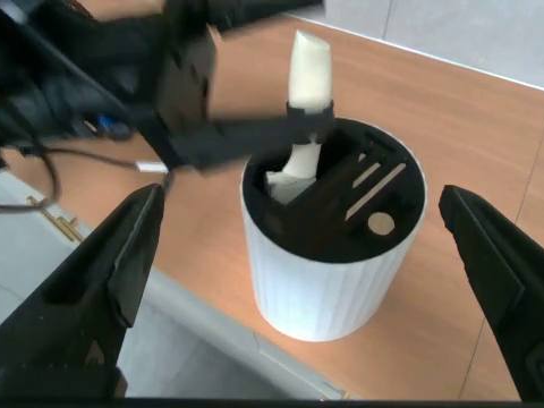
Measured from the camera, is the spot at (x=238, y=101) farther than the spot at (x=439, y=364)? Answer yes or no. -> yes
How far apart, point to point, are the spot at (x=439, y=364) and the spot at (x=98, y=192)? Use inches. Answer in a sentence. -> Taking depth into account, the spot at (x=439, y=364) and the spot at (x=98, y=192) are 19.0 inches apart.
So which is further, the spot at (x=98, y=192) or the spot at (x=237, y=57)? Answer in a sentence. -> From the camera's viewpoint, the farther of the spot at (x=98, y=192) and the spot at (x=237, y=57) is the spot at (x=237, y=57).
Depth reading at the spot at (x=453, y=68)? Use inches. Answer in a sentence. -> From where the picture was taken, the spot at (x=453, y=68) is about 24.5 inches away.
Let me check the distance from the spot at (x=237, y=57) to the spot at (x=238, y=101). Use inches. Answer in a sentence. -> The distance of the spot at (x=237, y=57) from the spot at (x=238, y=101) is about 5.3 inches.
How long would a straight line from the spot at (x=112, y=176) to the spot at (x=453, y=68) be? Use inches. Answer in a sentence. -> The spot at (x=112, y=176) and the spot at (x=453, y=68) sit about 22.9 inches from each other.
